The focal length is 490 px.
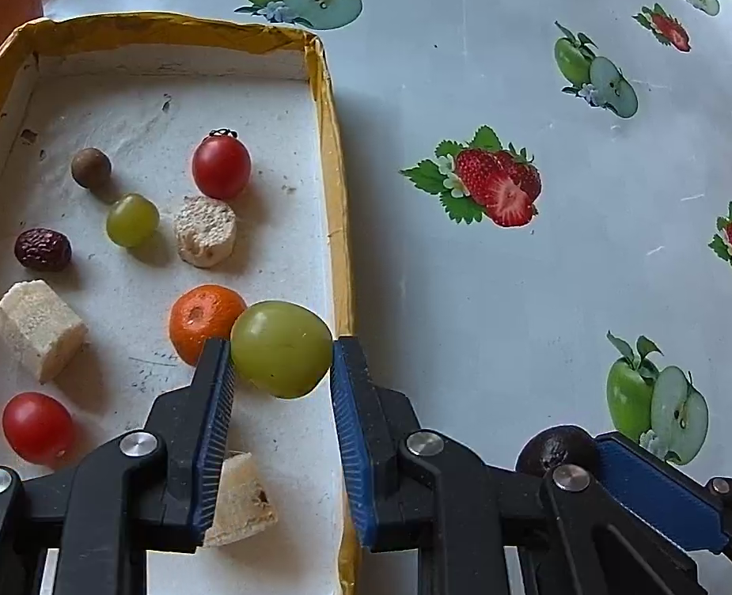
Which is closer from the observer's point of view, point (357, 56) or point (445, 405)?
point (445, 405)

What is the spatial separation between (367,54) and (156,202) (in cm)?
17.7

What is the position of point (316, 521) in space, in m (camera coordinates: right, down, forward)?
(-0.017, 0.097, 0.195)

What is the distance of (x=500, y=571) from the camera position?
5.9cm

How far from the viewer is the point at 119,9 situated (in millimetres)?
272

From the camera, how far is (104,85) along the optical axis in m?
0.24

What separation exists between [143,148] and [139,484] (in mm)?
218

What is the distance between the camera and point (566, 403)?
0.792 ft

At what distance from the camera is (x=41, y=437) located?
0.16 meters

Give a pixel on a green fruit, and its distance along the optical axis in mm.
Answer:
[281,348], 115 mm

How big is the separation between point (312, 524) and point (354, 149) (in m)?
0.20

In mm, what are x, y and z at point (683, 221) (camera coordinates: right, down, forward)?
(250, -46, 318)

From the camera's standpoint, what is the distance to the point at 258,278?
228 millimetres

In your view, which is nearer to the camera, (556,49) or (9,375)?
(9,375)

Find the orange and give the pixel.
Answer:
(203,322)

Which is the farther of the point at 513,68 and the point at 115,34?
the point at 513,68

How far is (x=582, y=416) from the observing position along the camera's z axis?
23.9cm

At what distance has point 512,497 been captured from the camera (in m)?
0.08

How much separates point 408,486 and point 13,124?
0.28 meters
